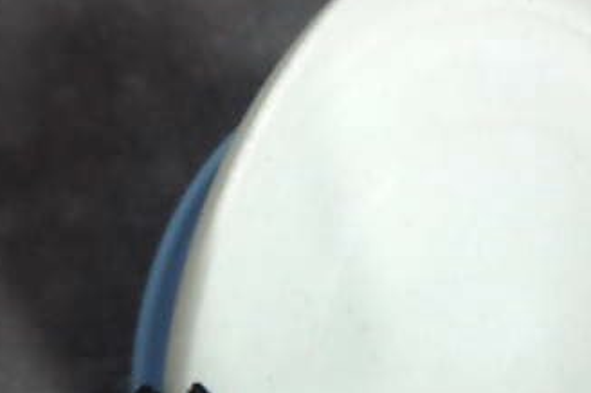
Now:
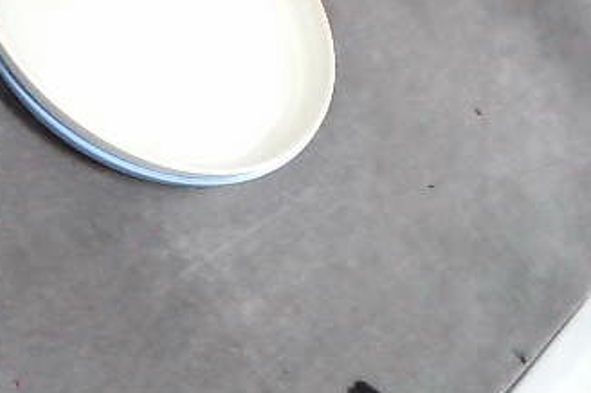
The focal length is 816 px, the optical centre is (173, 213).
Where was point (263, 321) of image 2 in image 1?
out of view
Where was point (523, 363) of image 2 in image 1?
out of view
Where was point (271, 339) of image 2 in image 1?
out of view
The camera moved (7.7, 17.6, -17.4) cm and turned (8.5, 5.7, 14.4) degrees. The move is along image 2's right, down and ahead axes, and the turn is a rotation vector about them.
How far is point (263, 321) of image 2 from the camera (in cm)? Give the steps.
In image 1: out of view, so can't triangulate
Depth by eye ~ 39.6 cm
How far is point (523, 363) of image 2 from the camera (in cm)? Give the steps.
In image 1: out of view, so can't triangulate
Depth by eye ~ 45.6 cm
